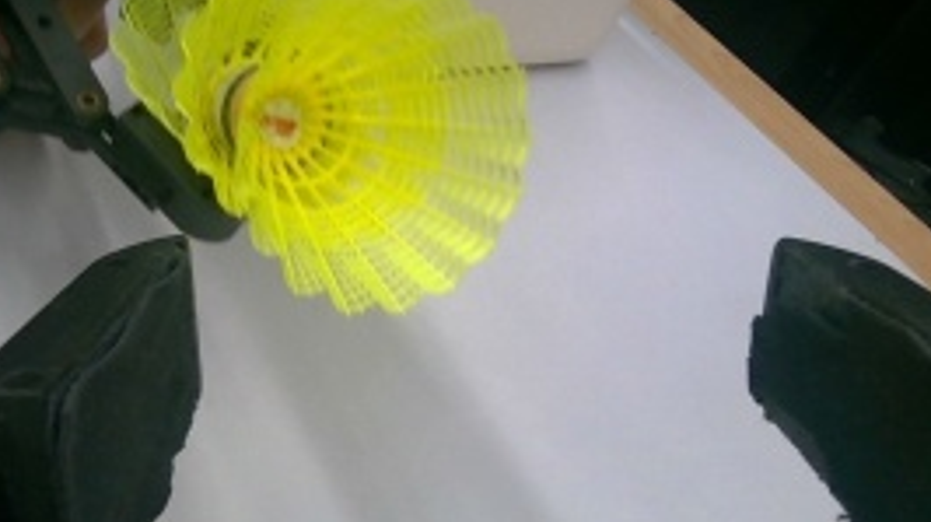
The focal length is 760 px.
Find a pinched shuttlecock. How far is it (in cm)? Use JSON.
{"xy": [327, 75], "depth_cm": 18.8}
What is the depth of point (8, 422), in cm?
6.2
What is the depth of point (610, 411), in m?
0.29
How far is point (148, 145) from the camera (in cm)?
18.9
